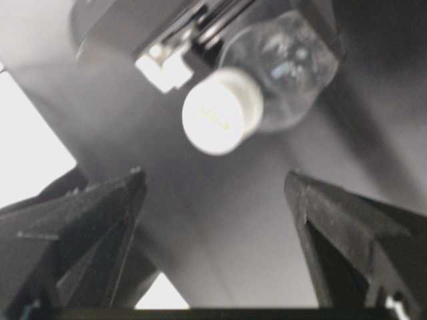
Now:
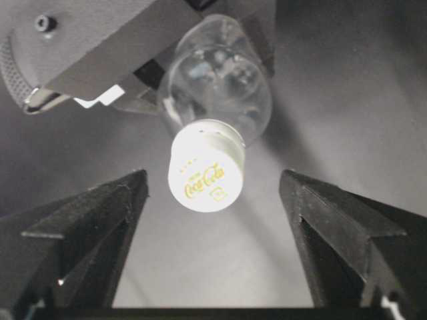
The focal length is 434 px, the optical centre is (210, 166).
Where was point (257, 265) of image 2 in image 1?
hidden
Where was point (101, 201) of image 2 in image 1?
on the gripper
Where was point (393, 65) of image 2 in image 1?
out of view
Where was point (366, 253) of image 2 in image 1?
on the gripper
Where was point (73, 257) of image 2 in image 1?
on the gripper
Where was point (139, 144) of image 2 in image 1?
hidden
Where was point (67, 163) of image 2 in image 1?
[166, 158]
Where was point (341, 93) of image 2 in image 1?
out of view
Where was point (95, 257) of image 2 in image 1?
on the gripper
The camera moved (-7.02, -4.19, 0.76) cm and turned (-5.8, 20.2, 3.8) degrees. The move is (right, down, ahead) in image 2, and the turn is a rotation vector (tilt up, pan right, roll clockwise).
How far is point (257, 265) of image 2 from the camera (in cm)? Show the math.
In image 1: hidden, so can't triangulate
Depth by eye ≈ 45.6 cm
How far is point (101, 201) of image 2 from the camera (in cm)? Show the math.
In image 1: it moves with the camera, so can't triangulate
Depth by eye ≈ 11.5 cm
